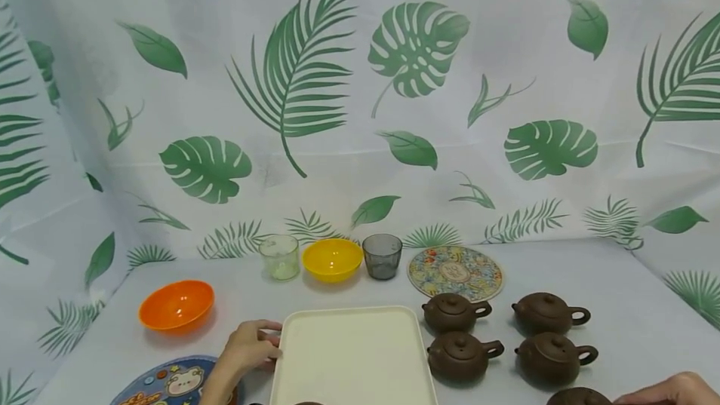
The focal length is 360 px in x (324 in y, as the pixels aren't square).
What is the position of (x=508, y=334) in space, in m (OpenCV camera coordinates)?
(0.231, 0.228, 0.549)

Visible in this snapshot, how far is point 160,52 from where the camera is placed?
514mm

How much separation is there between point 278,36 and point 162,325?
517mm

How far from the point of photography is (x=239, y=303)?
63.3cm

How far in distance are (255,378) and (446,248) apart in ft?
1.473

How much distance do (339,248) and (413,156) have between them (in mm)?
231

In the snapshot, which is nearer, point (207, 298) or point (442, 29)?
point (442, 29)

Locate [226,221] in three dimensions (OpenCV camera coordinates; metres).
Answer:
(-0.257, 0.042, 0.703)

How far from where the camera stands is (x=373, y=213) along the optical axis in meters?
0.698

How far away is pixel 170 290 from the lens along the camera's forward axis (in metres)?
0.597

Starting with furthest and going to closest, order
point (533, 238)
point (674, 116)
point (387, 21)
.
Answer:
point (533, 238), point (674, 116), point (387, 21)

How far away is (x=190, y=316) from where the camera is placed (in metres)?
0.585

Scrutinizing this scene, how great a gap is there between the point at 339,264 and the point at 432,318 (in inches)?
8.36

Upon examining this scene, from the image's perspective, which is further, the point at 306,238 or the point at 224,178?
the point at 306,238

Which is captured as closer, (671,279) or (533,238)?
(671,279)

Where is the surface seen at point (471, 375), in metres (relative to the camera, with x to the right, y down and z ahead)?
(0.150, 0.259, 0.472)

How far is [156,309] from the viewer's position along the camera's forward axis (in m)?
0.586

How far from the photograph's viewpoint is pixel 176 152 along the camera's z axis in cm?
60.2

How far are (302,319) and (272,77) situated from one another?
1.347 feet

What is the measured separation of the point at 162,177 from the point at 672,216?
873 mm

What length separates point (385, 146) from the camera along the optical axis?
0.607 metres

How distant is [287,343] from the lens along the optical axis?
0.537 metres

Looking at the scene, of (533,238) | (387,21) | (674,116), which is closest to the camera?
(387,21)
